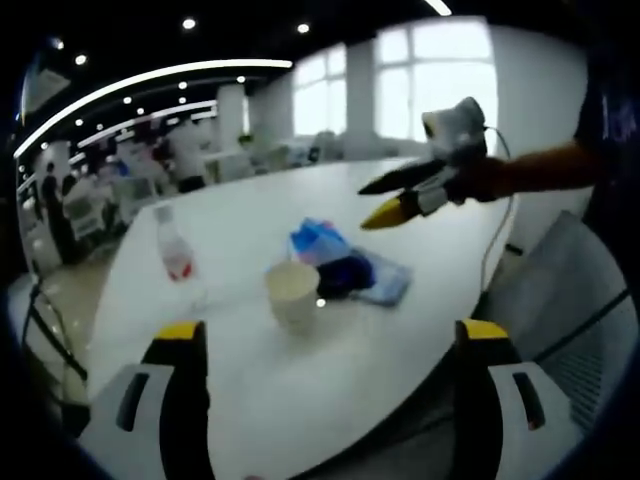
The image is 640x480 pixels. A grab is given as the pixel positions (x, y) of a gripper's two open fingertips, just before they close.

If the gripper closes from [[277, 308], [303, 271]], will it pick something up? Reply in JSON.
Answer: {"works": false, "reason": "finger_hits_object"}

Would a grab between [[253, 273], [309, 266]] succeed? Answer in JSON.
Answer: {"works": false, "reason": "misses"}

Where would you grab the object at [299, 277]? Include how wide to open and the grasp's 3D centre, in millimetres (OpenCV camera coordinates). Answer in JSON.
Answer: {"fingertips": [[260, 299], [327, 290]], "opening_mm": 89, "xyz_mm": [-45, 78, 263]}

